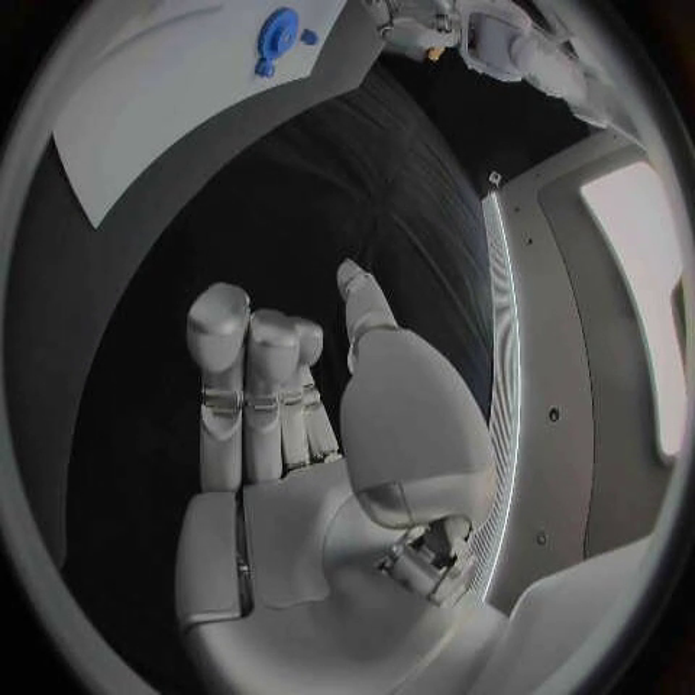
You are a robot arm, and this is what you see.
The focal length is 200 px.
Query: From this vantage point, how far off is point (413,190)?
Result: 104.5 cm
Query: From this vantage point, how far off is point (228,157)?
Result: 22.6 cm
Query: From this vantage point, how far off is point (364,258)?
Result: 76.0 cm
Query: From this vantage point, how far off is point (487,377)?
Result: 117.6 cm
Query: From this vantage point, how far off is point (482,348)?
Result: 118.8 cm
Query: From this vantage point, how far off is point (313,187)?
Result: 68.3 cm
